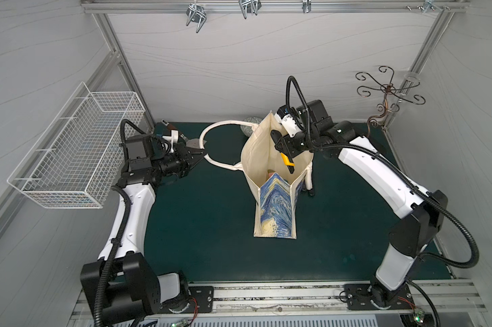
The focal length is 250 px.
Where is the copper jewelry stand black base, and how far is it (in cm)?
(390, 88), 91.2 cm
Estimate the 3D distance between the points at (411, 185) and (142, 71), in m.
1.05
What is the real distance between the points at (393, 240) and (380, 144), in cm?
71.5
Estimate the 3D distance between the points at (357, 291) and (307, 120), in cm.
56.1
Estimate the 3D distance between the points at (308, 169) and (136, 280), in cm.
48.6
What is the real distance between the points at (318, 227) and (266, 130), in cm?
40.1
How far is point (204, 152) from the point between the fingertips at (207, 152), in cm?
1.2
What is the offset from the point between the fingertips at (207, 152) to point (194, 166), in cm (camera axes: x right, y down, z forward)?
-2.9, 4.0, -4.1
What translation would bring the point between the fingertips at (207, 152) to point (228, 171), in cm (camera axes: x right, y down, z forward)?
7.1, 5.3, -4.2
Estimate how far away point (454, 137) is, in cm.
85.1
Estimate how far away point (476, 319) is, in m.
0.72
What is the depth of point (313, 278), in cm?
79.5
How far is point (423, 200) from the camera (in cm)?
46.1
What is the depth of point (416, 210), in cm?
45.7
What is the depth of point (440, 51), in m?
0.92
